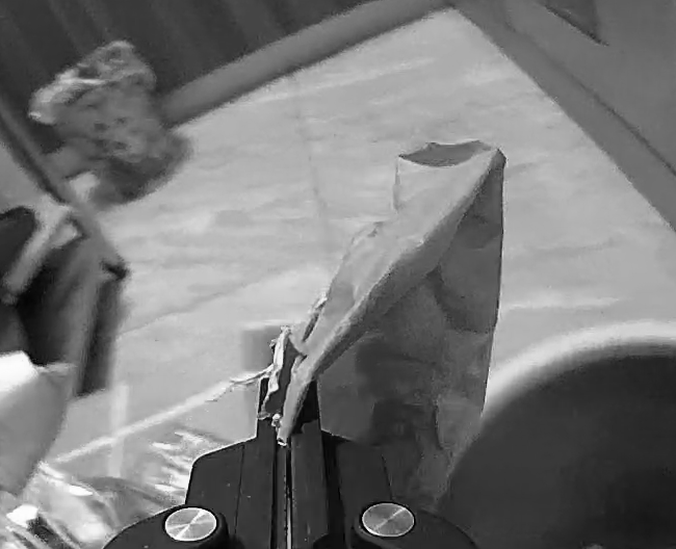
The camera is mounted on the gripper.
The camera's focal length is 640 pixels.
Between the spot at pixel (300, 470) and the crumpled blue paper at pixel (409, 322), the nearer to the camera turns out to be the spot at pixel (300, 470).
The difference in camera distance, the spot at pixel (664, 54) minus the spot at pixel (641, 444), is 154mm.
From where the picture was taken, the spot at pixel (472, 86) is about 1185mm away.
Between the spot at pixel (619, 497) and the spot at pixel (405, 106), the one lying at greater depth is the spot at pixel (405, 106).
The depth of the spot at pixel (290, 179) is 1199mm.
